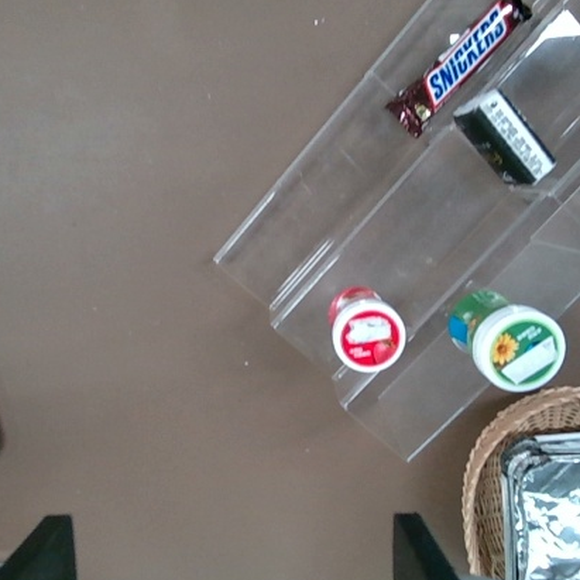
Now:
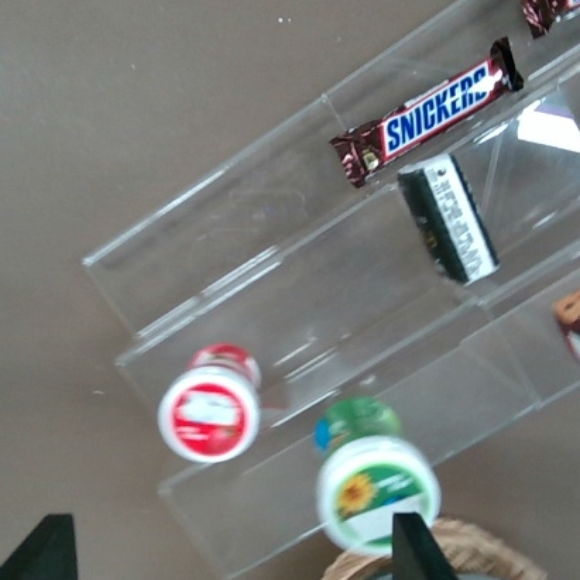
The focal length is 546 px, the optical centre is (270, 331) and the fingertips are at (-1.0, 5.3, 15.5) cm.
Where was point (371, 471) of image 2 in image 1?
[511, 330]
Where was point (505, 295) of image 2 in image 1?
[568, 183]
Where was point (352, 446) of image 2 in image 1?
[490, 318]
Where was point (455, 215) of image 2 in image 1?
[512, 133]
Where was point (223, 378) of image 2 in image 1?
[371, 305]
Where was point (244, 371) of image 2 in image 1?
[379, 300]
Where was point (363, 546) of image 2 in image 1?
[519, 386]
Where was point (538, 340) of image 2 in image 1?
out of view
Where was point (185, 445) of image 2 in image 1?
[357, 363]
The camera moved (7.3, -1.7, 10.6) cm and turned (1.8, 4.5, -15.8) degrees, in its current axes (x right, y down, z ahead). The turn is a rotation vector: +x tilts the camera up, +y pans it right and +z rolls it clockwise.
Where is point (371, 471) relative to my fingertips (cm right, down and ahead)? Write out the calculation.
In image 1: (511, 330)
Lens distortion: small
Corrected for the turn = (511, 330) rotated by (-1.8, -4.5, 15.8) degrees = (452, 405)
Disparity in x = 452 - 371 = 81 px
Pixels from centre = 452 - 270 = 182 px
Depth = (focal length * move right - pixels from centre * move ahead) / disparity = (546 * 7.3 - 182 * 10.6) / 81 = (3985.8 - 1929.2) / 81 = 2056.6 / 81 = 25.4 cm
Right of the camera = (x - centre x) * depth / focal length = (371 - 270) * 25.4 / 546 = 4.7 cm
Down from the camera = (y - centre y) * depth / focal length = (471 - 331) * 25.4 / 546 = 6.5 cm
Offset = (right, down, depth) - fingertips = (4.7, 6.5, 25.4) - (-1.0, 5.3, 15.5) = (5.7, 1.2, 9.9) cm
Is that point where the fingertips would close? no
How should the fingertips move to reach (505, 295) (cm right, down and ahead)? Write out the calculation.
In image 1: (568, 183)
Lens distortion: small, but there's too little parallax to triangulate reliably
Depth: about 31.8 cm
Right of the camera = (x - centre x) * depth / focal length = (505 - 270) * 31.8 / 546 = 13.7 cm
Down from the camera = (y - centre y) * depth / focal length = (295 - 331) * 31.8 / 546 = -2.1 cm
Offset = (right, down, depth) - fingertips = (13.7, -2.1, 31.8) - (-1.0, 5.3, 15.5) = (14.7, -7.4, 16.3) cm
Is that point where the fingertips would close? no
